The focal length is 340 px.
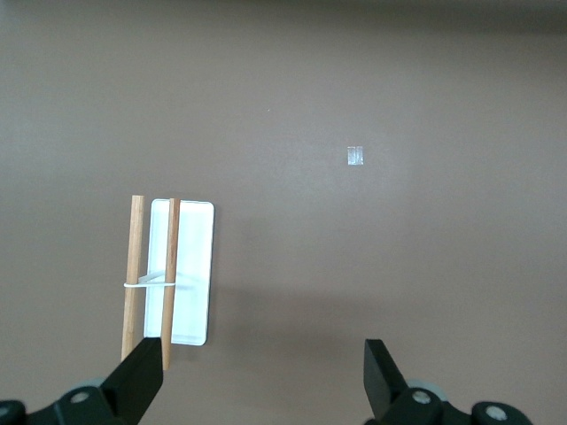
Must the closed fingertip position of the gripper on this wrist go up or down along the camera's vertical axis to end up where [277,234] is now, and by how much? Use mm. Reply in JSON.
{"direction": "up", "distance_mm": 33}

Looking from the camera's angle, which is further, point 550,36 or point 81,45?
point 81,45

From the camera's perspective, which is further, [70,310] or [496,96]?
[70,310]

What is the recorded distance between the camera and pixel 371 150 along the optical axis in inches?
21.95

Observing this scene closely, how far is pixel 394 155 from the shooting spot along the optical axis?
55.5 cm

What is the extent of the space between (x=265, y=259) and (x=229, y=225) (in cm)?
8.2

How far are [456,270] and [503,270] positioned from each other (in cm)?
7.4

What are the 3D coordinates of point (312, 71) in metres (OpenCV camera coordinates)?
(0.043, -0.239, 0.563)

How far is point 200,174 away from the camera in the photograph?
57.3 cm

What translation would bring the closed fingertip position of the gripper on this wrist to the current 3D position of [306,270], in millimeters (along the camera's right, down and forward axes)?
(44, 26, 399)

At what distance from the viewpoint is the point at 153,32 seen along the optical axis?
22.75 inches

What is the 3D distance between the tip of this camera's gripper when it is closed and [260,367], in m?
0.45

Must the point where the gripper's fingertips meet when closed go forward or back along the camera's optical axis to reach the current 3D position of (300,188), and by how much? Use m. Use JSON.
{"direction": "forward", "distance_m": 0.400}

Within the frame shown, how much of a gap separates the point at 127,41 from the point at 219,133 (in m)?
0.23

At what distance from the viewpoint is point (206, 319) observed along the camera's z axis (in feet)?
1.86

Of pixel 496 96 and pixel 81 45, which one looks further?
pixel 81 45

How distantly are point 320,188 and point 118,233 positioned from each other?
0.35 m

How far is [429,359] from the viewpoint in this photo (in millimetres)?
552

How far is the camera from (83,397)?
10.3 centimetres

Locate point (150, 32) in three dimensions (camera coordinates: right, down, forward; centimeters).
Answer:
(-23.1, -31.3, 57.8)

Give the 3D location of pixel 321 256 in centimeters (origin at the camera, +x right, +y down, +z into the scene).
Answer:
(5.7, 6.5, 56.2)

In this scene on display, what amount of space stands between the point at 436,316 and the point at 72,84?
2.379ft

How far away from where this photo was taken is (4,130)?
59.3 centimetres

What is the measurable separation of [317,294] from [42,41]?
64.1 centimetres

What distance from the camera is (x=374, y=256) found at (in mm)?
557
